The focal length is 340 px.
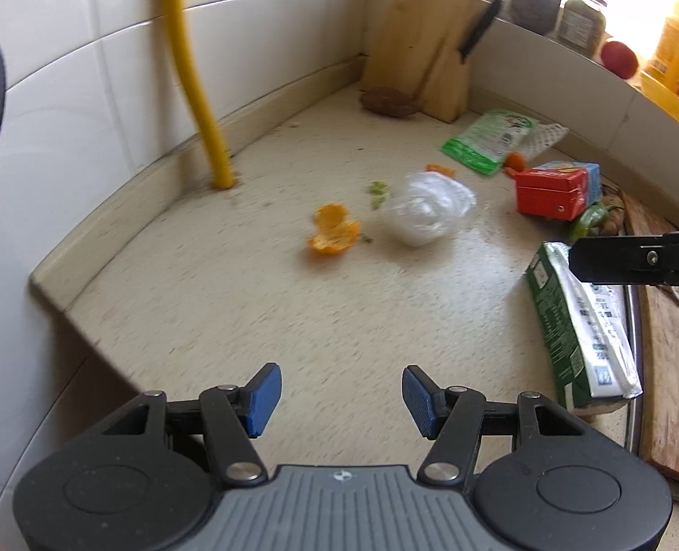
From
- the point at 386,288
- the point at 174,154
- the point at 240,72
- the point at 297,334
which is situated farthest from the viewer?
the point at 240,72

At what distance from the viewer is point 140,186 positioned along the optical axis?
0.240 metres

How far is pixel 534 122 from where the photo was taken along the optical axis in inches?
14.91

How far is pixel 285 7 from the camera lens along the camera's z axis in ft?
0.956

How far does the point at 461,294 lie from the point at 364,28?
0.487m

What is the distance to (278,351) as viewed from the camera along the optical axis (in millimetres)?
202

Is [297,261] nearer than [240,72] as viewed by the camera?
Yes

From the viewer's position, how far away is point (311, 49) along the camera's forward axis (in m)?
0.378

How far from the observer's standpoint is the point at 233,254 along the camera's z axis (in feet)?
0.815

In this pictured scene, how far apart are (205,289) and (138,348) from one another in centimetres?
6.4

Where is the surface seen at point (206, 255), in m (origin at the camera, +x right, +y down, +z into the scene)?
(-0.102, -0.016, 0.246)

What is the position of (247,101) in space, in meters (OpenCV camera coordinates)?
(-0.101, -0.193, 0.330)

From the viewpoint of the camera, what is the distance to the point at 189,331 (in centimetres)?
20.5

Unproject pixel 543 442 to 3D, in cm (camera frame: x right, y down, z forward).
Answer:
(4.7, 3.7, 6.0)

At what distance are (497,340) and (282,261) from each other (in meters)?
0.165

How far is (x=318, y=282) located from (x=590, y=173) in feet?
0.987

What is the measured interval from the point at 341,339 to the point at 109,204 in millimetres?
210

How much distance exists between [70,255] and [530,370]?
1.138 feet

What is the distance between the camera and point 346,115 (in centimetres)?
40.6

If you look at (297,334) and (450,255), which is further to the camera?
(450,255)

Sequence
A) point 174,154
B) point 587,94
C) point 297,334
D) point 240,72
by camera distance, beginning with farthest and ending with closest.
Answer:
point 587,94
point 240,72
point 174,154
point 297,334

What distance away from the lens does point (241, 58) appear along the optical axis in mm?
285

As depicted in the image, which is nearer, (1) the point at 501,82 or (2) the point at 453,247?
(2) the point at 453,247
